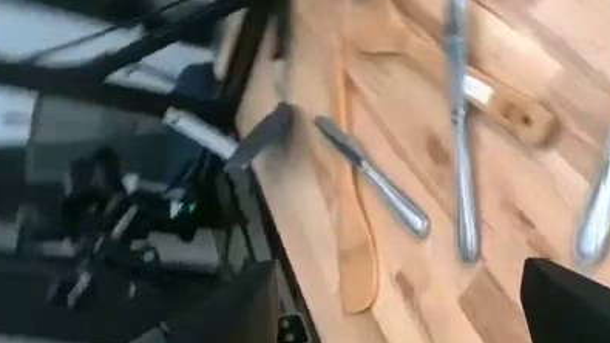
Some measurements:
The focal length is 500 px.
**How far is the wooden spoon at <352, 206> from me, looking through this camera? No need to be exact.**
~49 centimeters.

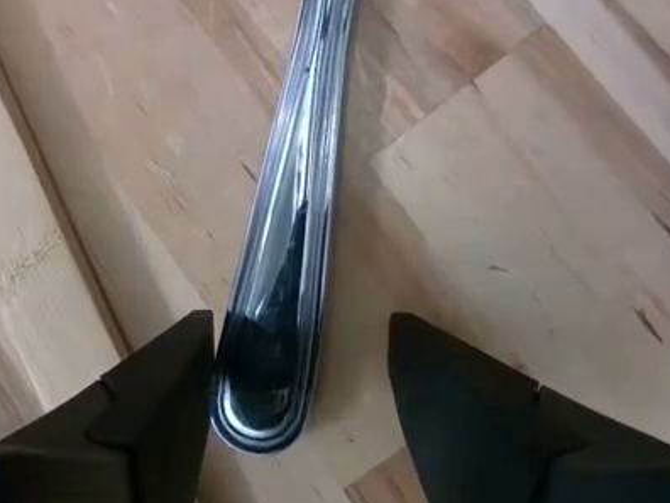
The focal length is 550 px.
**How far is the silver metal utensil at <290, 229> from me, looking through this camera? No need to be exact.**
~9 centimeters.

